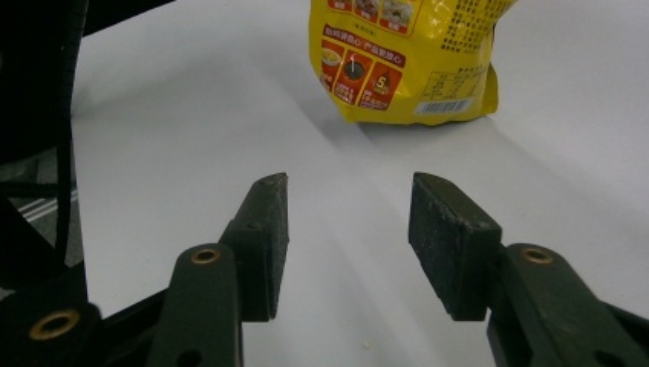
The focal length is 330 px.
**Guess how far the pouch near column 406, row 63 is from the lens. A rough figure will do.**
The z-distance from the camera to the pouch near column 406, row 63 is 18 centimetres.

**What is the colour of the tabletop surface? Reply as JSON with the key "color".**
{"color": "white"}

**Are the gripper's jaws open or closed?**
The gripper's jaws are open.

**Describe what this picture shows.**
A robot gripper's two dark jaws reach over a white surface towards a yellow printed bag with red panels and a barcode.

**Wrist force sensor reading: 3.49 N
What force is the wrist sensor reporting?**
The wrist sensor is reporting a force of 3.49 N.

